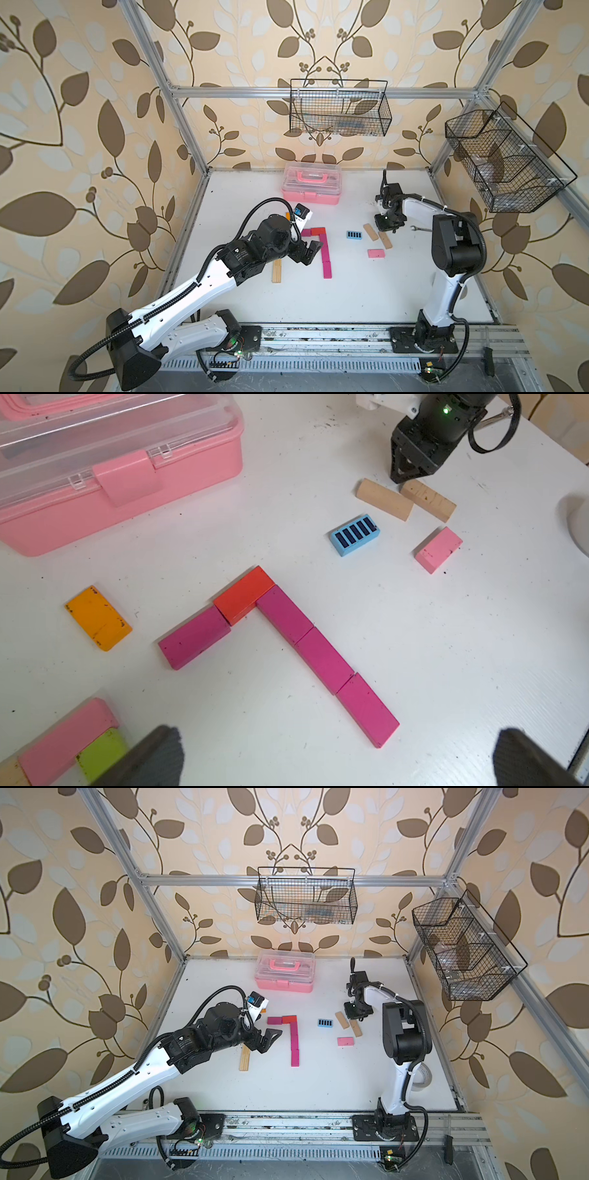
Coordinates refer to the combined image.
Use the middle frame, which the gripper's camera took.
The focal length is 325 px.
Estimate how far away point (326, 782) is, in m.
0.284
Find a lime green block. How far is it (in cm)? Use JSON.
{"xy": [102, 752], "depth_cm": 25.8}
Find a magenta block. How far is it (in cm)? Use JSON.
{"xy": [194, 638], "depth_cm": 30.9}
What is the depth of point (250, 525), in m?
0.390
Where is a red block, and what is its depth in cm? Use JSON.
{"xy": [244, 595], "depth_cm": 33.5}
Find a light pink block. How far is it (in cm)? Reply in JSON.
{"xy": [67, 743], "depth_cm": 25.8}
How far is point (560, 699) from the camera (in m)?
0.350
